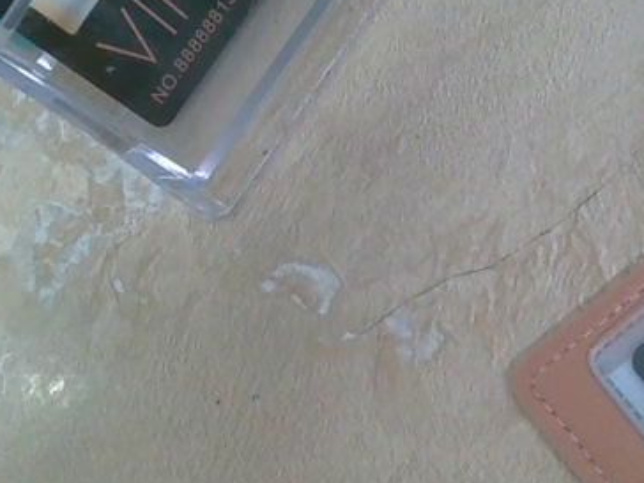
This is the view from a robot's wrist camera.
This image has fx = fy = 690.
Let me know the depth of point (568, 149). approximately 115 mm
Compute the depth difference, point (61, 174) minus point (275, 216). approximately 23 mm
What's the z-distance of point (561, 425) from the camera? approximately 104 mm
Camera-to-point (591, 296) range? approximately 108 mm
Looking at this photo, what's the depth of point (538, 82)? approximately 121 mm
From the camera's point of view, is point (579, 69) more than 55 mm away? yes
